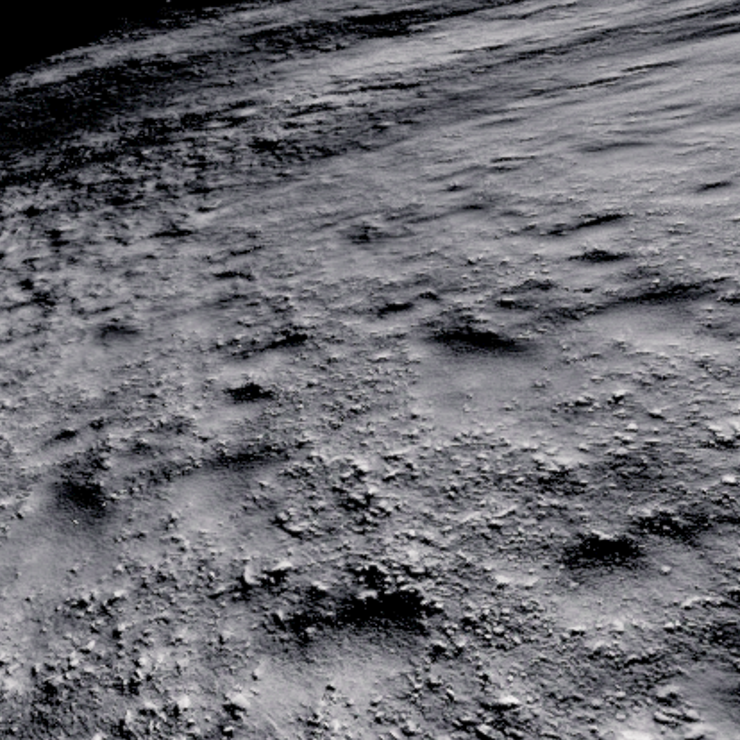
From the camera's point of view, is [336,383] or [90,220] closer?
[336,383]

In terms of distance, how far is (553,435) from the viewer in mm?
4285

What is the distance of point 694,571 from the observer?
3065 millimetres

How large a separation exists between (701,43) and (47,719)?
693 inches

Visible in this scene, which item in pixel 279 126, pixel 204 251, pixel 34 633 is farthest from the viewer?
pixel 279 126

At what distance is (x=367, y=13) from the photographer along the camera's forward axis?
1451 inches

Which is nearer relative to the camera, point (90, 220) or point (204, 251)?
point (204, 251)

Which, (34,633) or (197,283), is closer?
(34,633)

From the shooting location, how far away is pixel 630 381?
458 centimetres

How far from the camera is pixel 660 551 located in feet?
10.6

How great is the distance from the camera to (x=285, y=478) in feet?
15.5

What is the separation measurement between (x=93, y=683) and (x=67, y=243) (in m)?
14.2

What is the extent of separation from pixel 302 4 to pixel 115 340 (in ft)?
143

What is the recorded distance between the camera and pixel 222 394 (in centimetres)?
626

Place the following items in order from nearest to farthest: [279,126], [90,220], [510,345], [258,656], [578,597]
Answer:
[578,597]
[258,656]
[510,345]
[90,220]
[279,126]

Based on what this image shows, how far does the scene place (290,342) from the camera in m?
6.88

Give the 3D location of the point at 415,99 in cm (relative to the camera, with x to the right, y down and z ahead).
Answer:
(129, -776, 1769)

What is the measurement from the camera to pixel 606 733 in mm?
2490

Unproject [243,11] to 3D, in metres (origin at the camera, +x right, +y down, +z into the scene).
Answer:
(-9.81, -27.24, 47.21)

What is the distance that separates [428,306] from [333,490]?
2.95m

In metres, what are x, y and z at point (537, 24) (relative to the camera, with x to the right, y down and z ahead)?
(6.44, -13.25, 24.07)

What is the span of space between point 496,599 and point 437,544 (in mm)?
578

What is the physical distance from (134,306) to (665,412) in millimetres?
8299
